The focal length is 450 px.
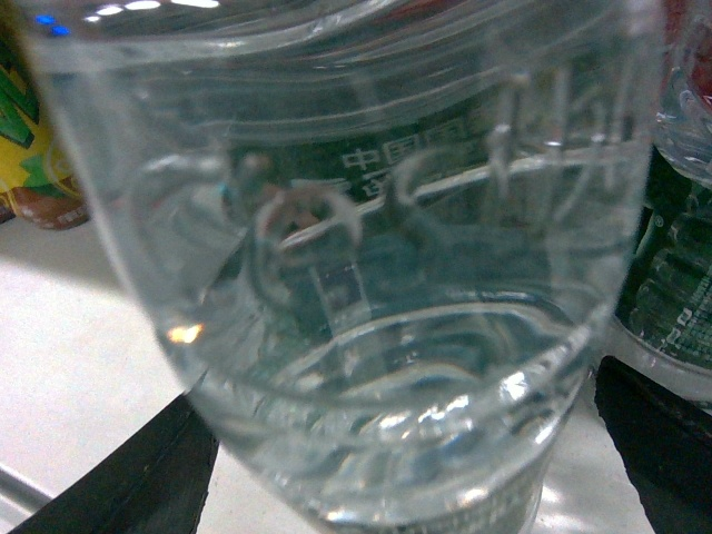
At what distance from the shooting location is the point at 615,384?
9.2 centimetres

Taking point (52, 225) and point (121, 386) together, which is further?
point (52, 225)

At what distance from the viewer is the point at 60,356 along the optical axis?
24.8 cm

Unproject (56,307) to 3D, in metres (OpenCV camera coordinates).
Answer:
(-0.194, 0.020, 0.277)

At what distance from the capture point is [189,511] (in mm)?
82

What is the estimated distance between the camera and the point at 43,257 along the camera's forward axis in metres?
0.32

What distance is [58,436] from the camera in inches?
8.37

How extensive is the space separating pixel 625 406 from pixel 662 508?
0.72 inches

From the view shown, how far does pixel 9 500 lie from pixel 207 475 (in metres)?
0.18

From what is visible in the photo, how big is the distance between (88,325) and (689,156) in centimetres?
29.1

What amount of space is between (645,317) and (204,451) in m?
0.12

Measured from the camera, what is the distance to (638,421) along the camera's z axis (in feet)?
0.28

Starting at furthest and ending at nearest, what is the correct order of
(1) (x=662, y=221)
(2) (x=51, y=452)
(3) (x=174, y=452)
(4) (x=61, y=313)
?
(4) (x=61, y=313) → (2) (x=51, y=452) → (1) (x=662, y=221) → (3) (x=174, y=452)

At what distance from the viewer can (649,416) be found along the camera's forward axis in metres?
0.08

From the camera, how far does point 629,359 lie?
0.14m

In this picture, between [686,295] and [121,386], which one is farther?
[121,386]

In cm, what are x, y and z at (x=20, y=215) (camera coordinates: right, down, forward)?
(-24.8, -4.4, 31.8)

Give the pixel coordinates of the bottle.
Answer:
(367,278)
